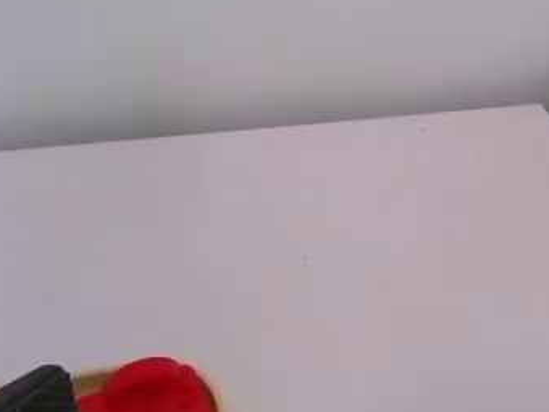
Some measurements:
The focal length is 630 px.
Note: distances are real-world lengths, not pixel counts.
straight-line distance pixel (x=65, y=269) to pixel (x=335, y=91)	24 cm
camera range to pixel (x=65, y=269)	39 cm
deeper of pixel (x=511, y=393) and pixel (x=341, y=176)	pixel (x=341, y=176)
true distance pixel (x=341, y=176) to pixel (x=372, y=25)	12 cm
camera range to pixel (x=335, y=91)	51 cm
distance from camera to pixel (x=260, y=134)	49 cm
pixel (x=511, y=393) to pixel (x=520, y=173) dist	19 cm
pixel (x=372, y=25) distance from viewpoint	47 cm
